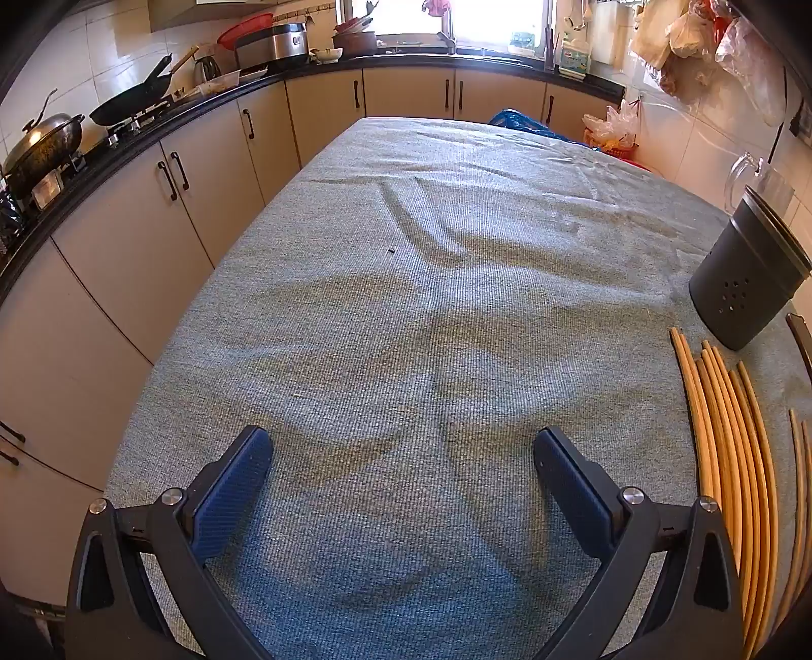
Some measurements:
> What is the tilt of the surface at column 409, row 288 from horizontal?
0 degrees.
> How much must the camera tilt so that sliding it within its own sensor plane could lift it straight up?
53 degrees.
